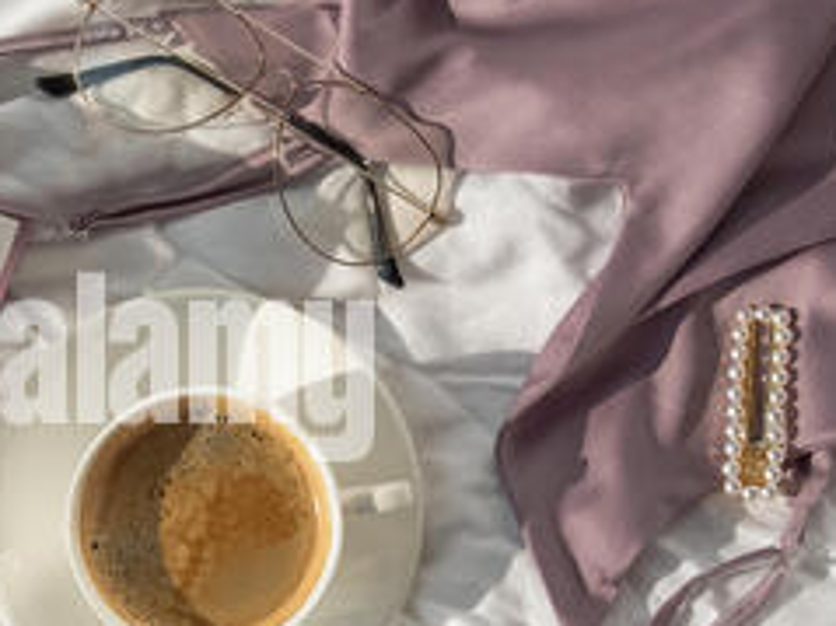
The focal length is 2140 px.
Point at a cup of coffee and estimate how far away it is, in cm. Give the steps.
Location: (208, 526)
Endpoints: (68, 540), (407, 501)
Span in the image = sqrt((407 - 68)^2 + (540 - 501)^2) = 341 px
Real span: about 11.2 cm
Distance from the camera = focal length * real span / span in the image = 2140 * 11.2 / 341 = 70.3 cm
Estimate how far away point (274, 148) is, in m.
0.717
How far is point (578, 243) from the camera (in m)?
0.722
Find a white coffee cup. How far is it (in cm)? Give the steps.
Location: (327, 487)
Endpoints: (68, 540), (411, 494)
Span in the image = sqrt((411 - 68)^2 + (540 - 494)^2) = 346 px
Real span: about 11.0 cm
Distance from the camera = focal length * real span / span in the image = 2140 * 11.0 / 346 = 68.0 cm
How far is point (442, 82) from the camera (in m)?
0.710
